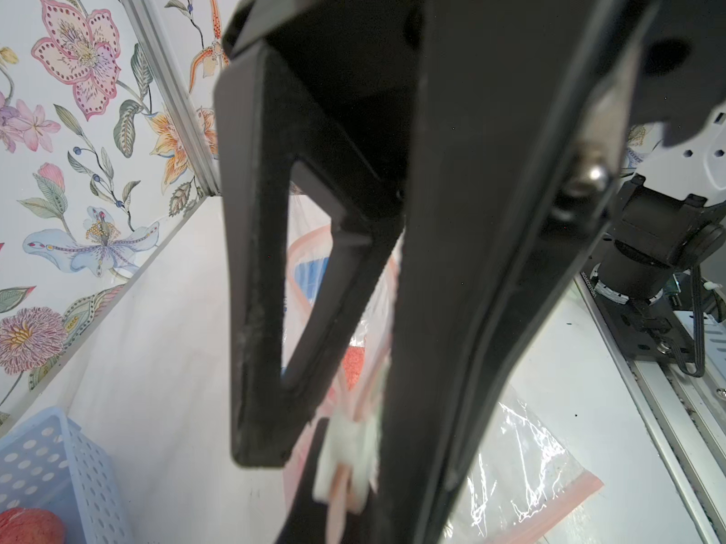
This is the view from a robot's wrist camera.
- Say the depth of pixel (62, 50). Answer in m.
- ~0.422 meters
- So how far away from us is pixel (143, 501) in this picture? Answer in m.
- ~0.285 meters
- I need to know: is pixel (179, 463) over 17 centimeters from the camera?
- yes
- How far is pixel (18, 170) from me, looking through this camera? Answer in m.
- ~0.380 meters
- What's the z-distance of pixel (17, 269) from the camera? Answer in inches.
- ~15.1 inches
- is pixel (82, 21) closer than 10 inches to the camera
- no
